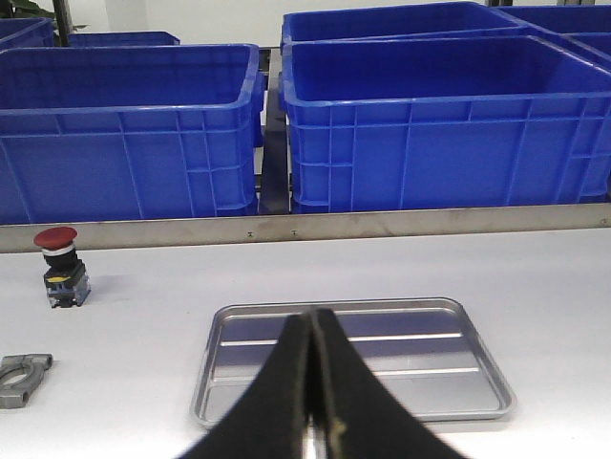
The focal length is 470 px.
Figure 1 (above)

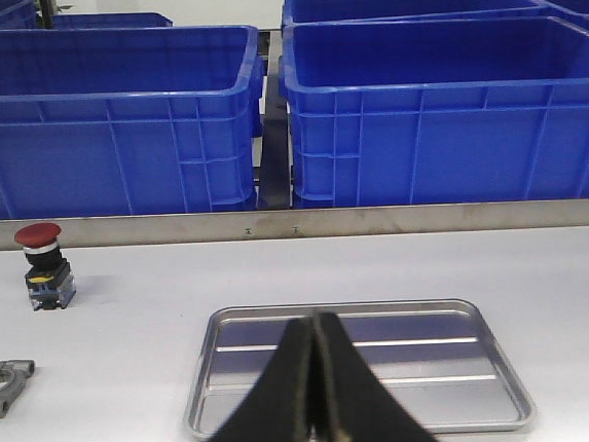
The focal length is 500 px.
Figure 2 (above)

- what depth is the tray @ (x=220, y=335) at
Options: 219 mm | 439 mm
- 439 mm
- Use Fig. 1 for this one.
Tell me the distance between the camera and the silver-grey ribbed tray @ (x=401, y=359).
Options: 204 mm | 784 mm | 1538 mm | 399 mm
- 399 mm
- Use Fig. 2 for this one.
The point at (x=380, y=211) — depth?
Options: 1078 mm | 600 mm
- 600 mm
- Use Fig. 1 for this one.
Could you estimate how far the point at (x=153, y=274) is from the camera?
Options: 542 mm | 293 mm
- 542 mm
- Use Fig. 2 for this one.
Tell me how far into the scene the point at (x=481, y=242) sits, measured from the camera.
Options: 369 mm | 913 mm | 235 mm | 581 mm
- 581 mm
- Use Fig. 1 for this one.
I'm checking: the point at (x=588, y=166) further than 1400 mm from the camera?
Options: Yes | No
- No
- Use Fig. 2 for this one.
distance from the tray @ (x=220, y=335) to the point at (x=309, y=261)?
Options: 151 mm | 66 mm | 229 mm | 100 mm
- 151 mm
